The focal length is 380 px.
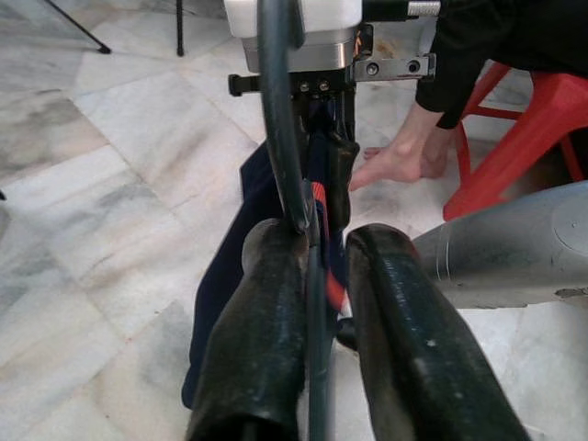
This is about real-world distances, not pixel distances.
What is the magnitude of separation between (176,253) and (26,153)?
53.3cm

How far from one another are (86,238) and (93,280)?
0.116 metres

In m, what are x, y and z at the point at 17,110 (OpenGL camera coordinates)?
(-0.830, 0.320, -1.084)

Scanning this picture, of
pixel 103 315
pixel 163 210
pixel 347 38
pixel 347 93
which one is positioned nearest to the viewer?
pixel 347 38

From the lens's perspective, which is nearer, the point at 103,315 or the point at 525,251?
the point at 525,251

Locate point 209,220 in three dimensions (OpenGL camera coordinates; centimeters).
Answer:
(-23.2, -0.1, -95.9)

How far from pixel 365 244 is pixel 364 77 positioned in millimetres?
134

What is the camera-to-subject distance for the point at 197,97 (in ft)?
3.810

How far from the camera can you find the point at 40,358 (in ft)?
2.532

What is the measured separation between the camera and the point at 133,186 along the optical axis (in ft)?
3.237

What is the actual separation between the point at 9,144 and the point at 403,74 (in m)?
1.205

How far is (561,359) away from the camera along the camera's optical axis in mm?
867

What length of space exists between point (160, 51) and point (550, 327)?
1.408 m

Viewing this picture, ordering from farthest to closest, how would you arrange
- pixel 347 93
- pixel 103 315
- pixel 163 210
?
pixel 163 210
pixel 103 315
pixel 347 93

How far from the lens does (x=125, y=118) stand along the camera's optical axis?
1.097m

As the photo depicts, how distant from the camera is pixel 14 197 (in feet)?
3.107

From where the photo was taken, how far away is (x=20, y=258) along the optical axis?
2.860 feet

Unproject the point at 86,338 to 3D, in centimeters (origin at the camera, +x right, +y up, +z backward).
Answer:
(-46.1, -25.7, -79.7)

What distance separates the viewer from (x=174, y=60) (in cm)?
123.6

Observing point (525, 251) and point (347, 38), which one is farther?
point (525, 251)

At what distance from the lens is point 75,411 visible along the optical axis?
2.399 ft

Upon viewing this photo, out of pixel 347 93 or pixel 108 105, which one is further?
pixel 108 105

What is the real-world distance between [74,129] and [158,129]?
0.776 feet
